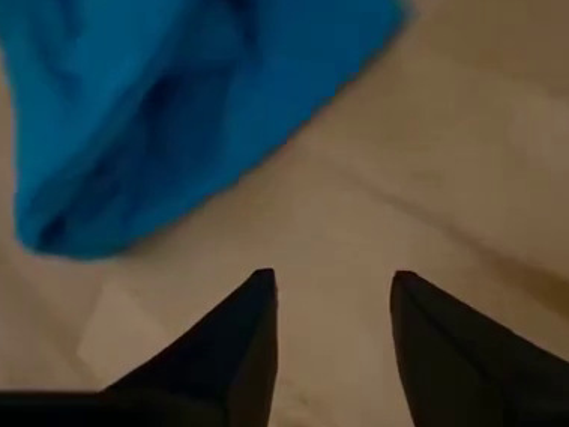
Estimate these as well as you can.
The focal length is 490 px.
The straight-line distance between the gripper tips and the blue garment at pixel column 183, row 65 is 104 millimetres.
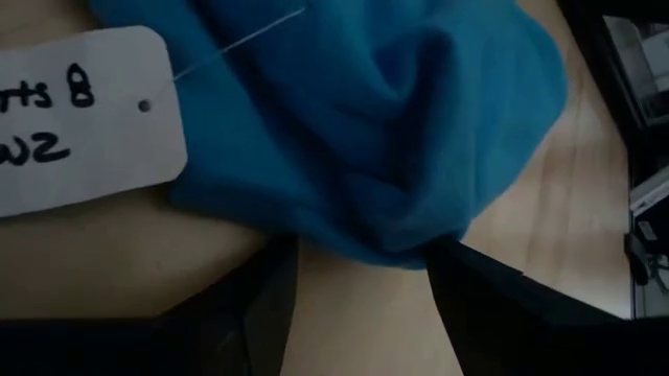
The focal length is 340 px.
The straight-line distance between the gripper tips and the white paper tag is 85 millimetres.
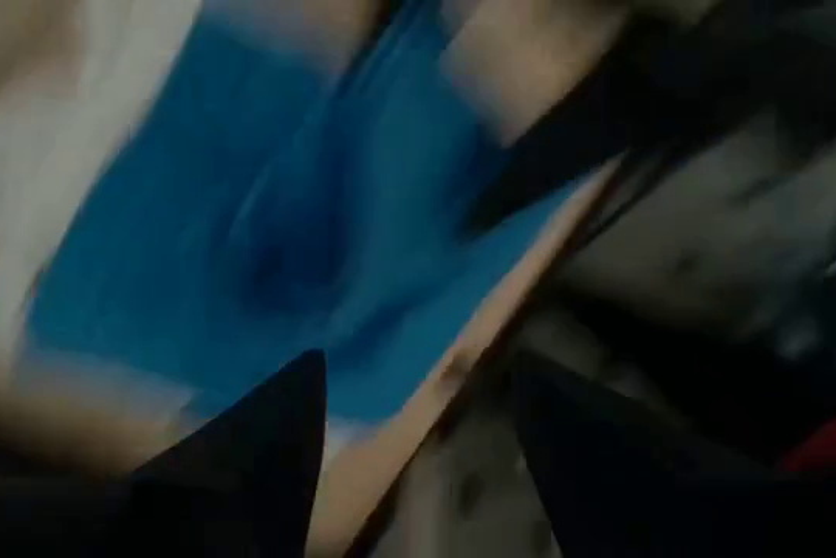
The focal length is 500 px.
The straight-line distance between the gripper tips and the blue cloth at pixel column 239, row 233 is 198 millimetres.
